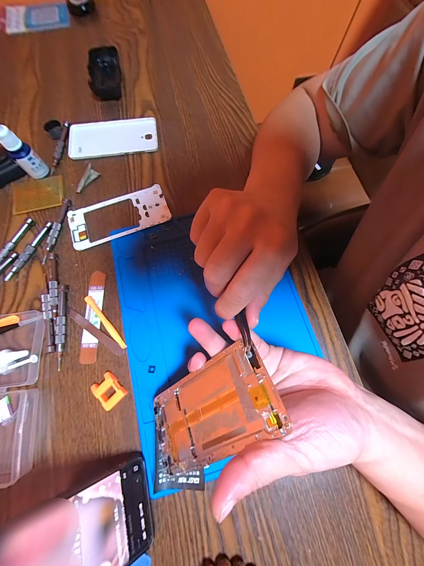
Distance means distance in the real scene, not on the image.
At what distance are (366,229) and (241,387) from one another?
24.5cm

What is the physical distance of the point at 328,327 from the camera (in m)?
0.27

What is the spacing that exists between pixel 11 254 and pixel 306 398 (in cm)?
38.8

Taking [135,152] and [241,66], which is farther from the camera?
[241,66]

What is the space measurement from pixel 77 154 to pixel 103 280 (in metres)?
0.23

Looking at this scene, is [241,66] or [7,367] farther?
[241,66]

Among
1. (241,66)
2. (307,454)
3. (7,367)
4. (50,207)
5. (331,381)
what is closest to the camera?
(307,454)

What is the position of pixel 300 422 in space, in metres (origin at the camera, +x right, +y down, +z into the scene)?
(0.060, 0.095, 0.145)

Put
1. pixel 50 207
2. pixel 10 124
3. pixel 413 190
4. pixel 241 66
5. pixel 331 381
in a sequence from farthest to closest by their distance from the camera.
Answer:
pixel 241 66 > pixel 10 124 > pixel 50 207 > pixel 413 190 > pixel 331 381

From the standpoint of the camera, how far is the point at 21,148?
11.95 inches

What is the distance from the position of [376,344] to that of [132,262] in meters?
0.34

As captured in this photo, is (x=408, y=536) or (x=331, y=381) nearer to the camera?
(x=331, y=381)

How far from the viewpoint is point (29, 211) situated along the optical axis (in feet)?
1.05

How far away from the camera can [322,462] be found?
13.6cm

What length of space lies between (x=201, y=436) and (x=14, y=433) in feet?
0.72

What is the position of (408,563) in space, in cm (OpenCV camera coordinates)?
(19.4, 27.7, 21.1)

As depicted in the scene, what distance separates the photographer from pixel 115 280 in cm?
29.2

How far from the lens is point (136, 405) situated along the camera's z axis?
0.25 metres

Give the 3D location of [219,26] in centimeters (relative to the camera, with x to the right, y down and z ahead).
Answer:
(1.6, -53.6, 44.7)

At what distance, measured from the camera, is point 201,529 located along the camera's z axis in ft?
0.71

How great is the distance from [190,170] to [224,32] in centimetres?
37.8

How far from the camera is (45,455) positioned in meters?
0.23

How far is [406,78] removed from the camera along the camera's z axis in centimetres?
20.5
